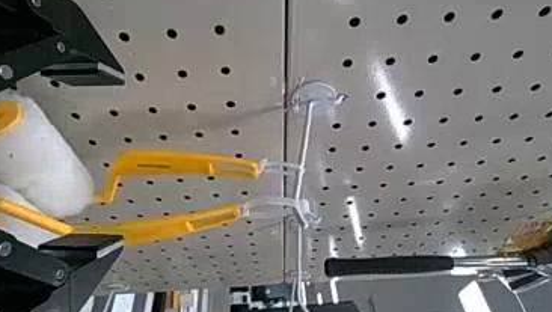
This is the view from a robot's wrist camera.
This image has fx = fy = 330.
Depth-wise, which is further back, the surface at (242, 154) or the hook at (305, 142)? the surface at (242, 154)
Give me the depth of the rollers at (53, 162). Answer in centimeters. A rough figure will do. about 18 centimeters
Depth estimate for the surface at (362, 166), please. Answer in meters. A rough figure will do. about 0.31 meters
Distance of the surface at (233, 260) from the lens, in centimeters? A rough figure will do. about 45 centimeters
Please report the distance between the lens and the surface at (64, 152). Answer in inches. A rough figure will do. about 8 inches
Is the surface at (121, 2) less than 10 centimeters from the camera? nope
